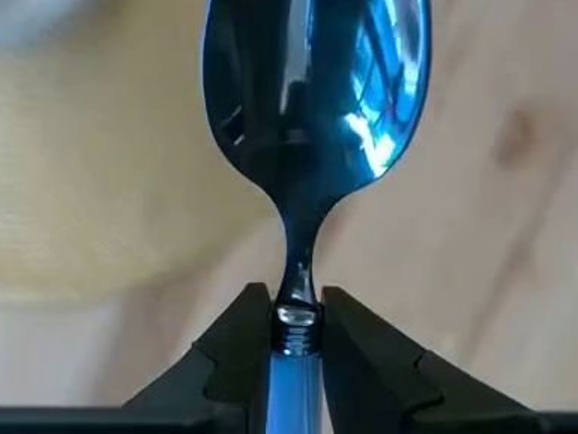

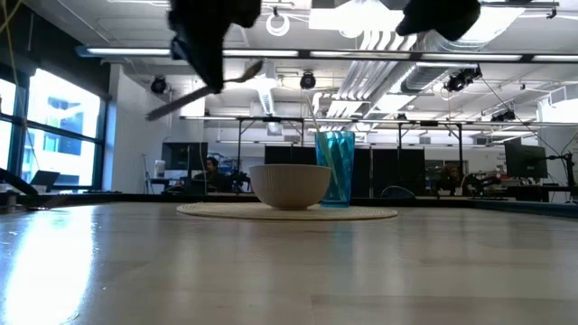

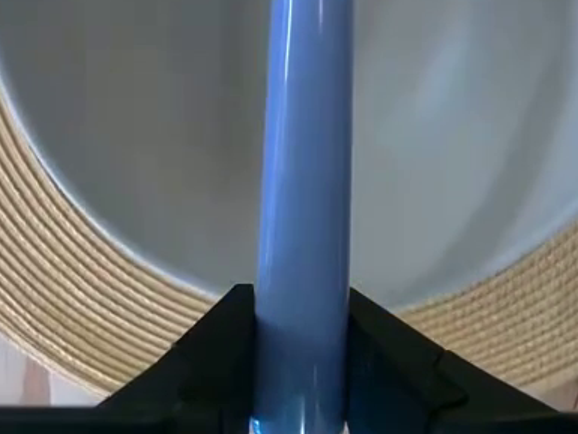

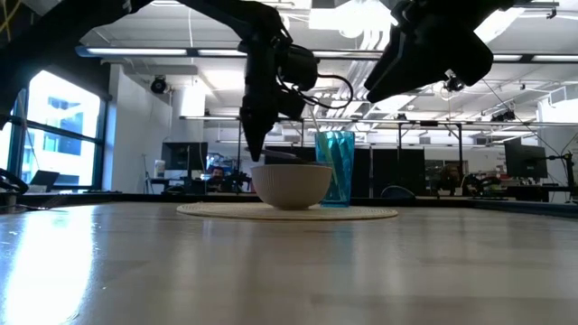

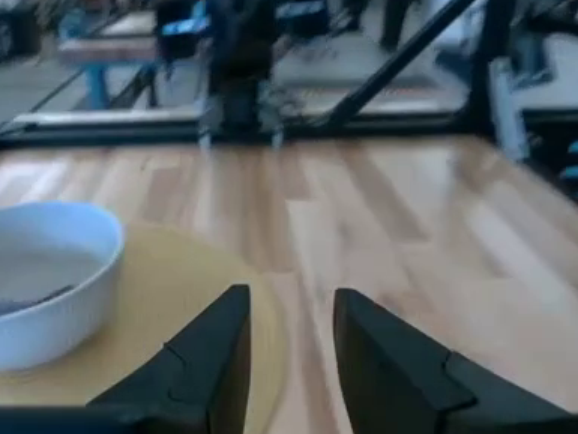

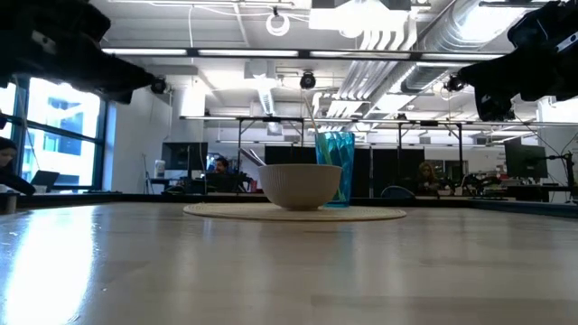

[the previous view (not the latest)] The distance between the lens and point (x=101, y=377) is 33.0 cm.
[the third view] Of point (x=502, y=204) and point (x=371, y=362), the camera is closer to point (x=371, y=362).
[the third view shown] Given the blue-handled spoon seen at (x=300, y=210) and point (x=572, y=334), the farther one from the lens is point (x=572, y=334).
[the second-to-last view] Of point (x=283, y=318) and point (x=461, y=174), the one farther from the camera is point (x=461, y=174).
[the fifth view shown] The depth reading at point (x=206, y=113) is 72.7 cm.
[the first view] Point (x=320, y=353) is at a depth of 9.7 cm.
